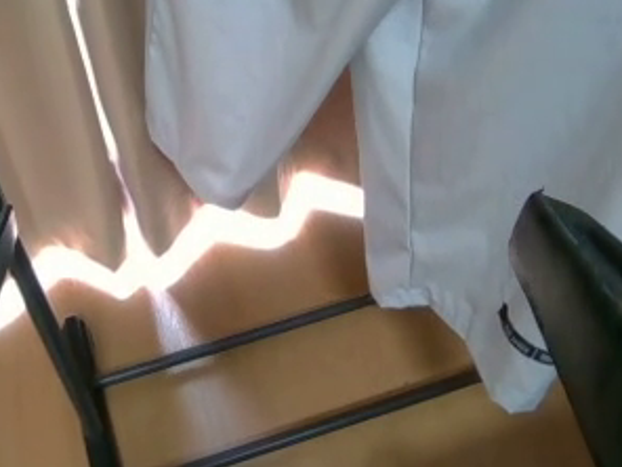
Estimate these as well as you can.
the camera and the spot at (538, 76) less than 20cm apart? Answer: No.
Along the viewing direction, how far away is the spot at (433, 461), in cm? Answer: About 88.0cm from the camera.
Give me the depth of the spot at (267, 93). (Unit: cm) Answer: It's roughly 66.7cm from the lens.
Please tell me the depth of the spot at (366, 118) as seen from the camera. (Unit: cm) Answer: Estimated at 63.6cm.
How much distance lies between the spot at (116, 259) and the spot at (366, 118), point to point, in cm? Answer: approx 53.6cm
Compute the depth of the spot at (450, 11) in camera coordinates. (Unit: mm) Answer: Somewhere near 544mm.
